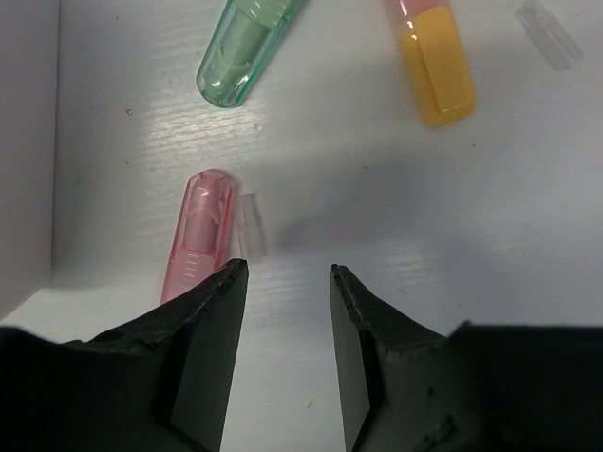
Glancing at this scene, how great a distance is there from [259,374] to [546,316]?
0.159m

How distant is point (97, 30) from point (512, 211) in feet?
0.678

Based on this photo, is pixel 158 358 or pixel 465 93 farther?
pixel 465 93

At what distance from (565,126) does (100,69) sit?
0.212 meters

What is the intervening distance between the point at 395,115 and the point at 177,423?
0.484 feet

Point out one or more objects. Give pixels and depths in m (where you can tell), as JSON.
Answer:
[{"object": "table", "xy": [472, 235], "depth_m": 0.186}, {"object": "small clear cap", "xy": [250, 226]}, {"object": "pink marker", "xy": [198, 240], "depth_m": 0.174}]

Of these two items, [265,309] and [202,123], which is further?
[265,309]

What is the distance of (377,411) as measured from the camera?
6.1 cm

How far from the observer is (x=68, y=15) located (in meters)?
0.155

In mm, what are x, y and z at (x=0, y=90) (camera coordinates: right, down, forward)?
(-103, -46, 126)

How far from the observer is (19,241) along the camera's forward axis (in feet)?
0.495

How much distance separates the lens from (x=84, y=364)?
0.145 feet

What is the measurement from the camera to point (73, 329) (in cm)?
19.5

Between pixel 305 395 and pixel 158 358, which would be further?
pixel 305 395

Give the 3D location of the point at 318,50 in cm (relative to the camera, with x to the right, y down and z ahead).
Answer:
(0.7, -7.6, 16.1)

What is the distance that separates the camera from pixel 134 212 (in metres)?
0.179

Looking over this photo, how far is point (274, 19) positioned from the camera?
0.149 meters

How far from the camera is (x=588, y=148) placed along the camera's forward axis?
0.175 metres
